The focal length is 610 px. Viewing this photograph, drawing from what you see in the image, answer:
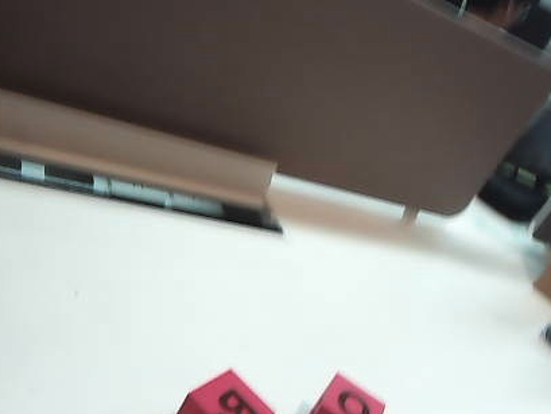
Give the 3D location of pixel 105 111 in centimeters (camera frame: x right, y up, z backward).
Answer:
(-21.4, 12.1, -77.8)

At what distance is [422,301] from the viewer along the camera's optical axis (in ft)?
2.737

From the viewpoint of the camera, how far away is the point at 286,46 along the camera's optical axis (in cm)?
79.1

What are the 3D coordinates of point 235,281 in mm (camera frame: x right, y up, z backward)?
(-45, -82, -680)

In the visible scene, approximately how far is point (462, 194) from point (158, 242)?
1.972 ft

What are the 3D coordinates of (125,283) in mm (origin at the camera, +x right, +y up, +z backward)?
(-144, -74, -597)

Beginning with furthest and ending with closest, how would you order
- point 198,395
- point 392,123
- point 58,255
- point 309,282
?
point 392,123
point 309,282
point 58,255
point 198,395

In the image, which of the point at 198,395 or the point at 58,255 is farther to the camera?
the point at 58,255

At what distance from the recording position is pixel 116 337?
20.87 inches

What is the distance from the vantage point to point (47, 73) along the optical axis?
0.728 metres

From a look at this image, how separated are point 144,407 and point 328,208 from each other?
21.11 inches

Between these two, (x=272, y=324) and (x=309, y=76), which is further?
(x=309, y=76)

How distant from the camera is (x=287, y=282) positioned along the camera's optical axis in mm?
724

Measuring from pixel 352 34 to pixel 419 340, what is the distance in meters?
0.404

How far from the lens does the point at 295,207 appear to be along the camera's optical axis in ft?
2.989

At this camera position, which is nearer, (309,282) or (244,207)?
(309,282)

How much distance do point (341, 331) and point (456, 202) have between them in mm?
481

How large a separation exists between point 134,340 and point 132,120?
0.350m

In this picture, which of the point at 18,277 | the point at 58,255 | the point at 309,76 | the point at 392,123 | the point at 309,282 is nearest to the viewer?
the point at 18,277

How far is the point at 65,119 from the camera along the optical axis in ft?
2.427

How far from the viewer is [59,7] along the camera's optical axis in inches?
27.02

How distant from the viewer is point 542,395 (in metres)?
0.761

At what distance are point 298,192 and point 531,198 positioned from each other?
74.1 centimetres
